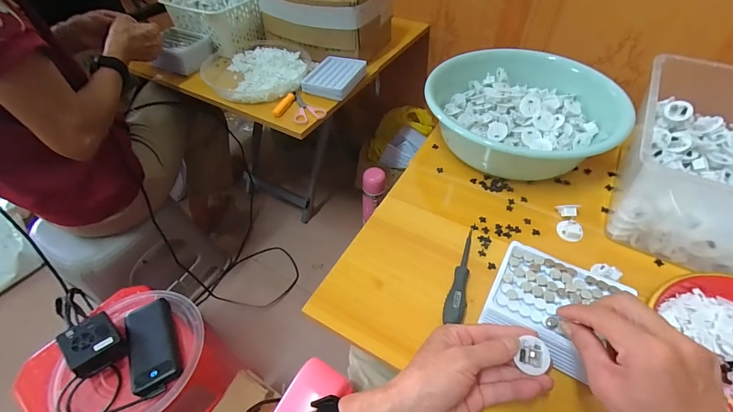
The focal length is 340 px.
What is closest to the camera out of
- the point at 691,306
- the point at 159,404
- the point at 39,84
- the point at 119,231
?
the point at 691,306

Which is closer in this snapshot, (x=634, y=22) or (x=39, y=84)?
(x=39, y=84)

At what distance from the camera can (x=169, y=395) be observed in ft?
1.758

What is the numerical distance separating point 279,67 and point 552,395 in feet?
2.486

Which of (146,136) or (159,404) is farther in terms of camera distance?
(146,136)

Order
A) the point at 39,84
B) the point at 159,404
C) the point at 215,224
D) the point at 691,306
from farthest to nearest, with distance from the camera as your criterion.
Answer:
the point at 215,224, the point at 159,404, the point at 39,84, the point at 691,306

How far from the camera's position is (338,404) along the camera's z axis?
0.945 feet

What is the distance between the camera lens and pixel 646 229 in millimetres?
419

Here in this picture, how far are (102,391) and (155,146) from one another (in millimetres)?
483

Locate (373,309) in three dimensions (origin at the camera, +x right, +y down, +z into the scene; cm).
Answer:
(0.9, 12.5, 41.1)

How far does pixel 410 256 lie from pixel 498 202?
0.166m

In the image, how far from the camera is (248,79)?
758 mm

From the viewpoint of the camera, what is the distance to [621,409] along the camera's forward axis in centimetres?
24.8

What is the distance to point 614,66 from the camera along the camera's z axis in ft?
2.537

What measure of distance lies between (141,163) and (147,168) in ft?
0.047

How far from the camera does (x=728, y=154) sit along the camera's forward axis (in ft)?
1.571

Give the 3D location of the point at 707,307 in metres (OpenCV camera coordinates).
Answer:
(0.377, 0.112, 0.374)

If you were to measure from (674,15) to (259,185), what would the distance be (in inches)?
44.78

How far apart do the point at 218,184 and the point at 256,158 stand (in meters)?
0.149

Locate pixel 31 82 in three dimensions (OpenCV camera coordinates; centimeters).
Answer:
(-45.7, -16.9, 46.1)

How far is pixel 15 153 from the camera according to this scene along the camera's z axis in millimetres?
587

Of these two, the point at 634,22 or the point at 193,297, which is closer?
the point at 634,22

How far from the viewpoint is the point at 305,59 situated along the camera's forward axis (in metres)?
0.776
